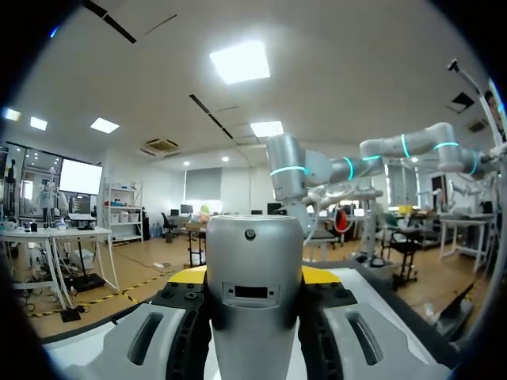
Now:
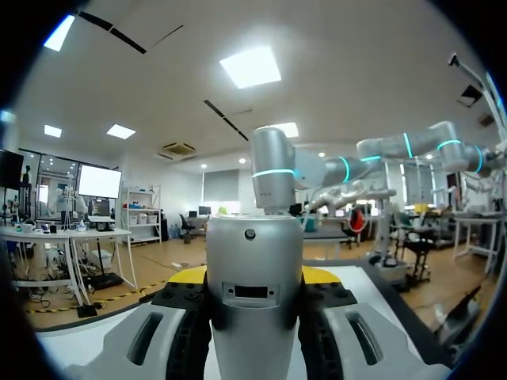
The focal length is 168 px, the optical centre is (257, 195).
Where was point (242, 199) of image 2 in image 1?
[223, 198]
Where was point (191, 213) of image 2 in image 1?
[173, 211]
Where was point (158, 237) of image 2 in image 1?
[140, 236]
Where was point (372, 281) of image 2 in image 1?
[367, 281]
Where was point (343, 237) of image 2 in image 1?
[330, 237]
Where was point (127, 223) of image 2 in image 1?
[108, 221]
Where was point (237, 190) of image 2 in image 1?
[219, 189]
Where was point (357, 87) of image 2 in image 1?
[347, 88]
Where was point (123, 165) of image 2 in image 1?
[105, 161]
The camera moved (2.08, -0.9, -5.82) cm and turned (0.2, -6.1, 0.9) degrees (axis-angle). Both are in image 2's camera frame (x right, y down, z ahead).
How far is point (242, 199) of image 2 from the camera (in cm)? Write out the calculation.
Match in image 1: (223, 198)
Lens distortion: small
Corrected for the turn = (223, 198) rotated by (-0.2, 6.1, -0.9) degrees = (241, 199)
Shift in x = 241 - 242 = -1 px, too small to triangulate
Estimated depth ≈ 567.0 cm
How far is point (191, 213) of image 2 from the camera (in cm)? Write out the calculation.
Match in image 1: (173, 211)
Lens distortion: too large to triangulate
Estimated depth ≈ 594.9 cm
